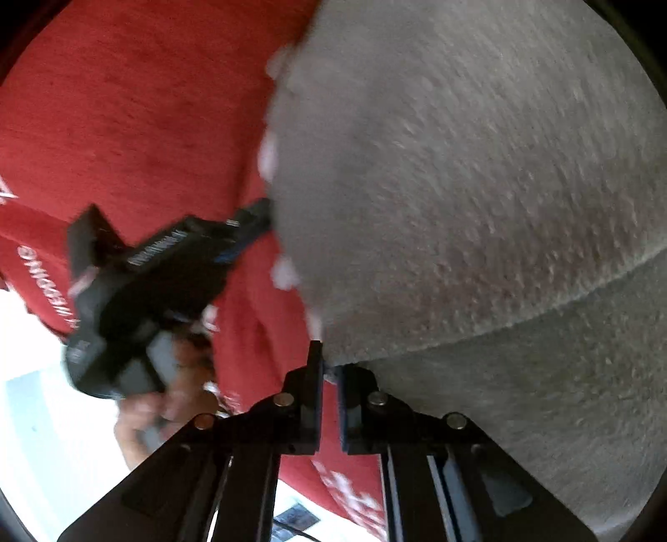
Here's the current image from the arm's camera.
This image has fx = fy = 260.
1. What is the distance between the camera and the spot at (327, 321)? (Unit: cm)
Around 12.5 cm.
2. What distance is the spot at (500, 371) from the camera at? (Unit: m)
About 0.061 m from the camera.
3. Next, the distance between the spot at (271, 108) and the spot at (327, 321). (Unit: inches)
My estimate is 6.3 in.
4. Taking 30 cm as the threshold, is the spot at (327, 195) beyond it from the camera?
No
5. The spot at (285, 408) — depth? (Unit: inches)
3.1 in.
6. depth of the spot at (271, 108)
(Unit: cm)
Depth: 15.7 cm.
